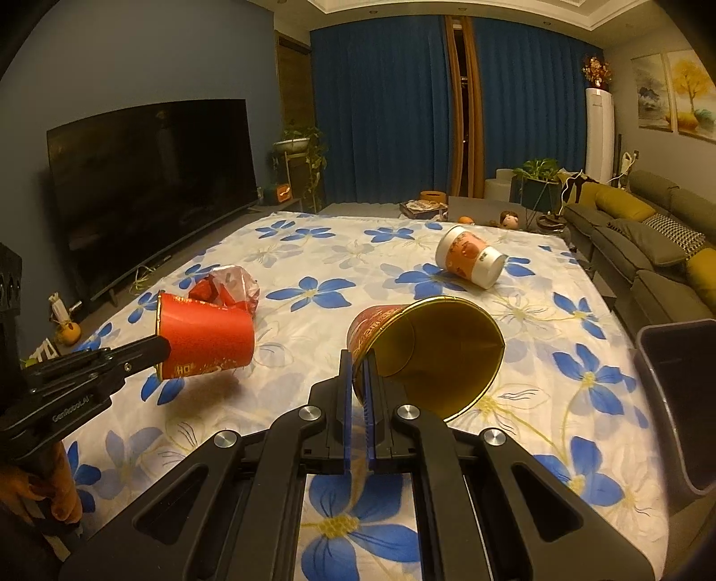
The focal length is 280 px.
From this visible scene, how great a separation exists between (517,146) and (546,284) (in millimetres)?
3016

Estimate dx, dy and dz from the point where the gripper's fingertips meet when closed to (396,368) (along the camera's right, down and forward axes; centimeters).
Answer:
(2.5, 1.2, 4.2)

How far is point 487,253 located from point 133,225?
147.2 centimetres

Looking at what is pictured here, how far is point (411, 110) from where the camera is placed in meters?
2.56

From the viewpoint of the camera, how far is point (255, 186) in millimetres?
1872

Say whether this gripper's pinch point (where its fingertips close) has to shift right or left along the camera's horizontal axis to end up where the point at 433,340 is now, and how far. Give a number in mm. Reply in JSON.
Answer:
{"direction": "right", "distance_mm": 46}

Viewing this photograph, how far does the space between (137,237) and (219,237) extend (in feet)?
1.66

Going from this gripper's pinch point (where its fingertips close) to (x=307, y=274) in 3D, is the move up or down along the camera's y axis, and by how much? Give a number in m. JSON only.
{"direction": "up", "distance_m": 0.064}

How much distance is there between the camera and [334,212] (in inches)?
121.32

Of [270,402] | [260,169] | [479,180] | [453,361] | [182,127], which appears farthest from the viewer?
[479,180]

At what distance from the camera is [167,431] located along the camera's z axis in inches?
7.39

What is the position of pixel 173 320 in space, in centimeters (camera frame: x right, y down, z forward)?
(-13.1, 2.0, 16.9)

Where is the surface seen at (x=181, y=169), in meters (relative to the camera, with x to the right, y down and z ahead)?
(-0.991, -0.704, 1.233)

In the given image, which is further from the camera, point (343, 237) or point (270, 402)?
point (343, 237)

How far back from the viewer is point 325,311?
13.19 inches

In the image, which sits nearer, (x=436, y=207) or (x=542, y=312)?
(x=542, y=312)

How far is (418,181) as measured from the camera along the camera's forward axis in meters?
2.98

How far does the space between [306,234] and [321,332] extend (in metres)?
0.32

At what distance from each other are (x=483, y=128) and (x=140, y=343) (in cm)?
332.3

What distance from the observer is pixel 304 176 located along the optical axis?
7.172 ft

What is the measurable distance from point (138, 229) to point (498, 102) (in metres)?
3.38

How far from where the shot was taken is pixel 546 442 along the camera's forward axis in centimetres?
15.6

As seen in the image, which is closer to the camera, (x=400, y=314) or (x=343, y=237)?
(x=400, y=314)

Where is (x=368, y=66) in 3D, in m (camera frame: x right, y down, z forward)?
(0.146, -2.602, 2.391)

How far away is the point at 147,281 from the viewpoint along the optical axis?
3.459 ft

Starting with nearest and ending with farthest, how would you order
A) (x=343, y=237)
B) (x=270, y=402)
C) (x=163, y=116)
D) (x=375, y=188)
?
(x=270, y=402) → (x=343, y=237) → (x=163, y=116) → (x=375, y=188)

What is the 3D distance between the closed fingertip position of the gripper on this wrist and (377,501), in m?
0.10
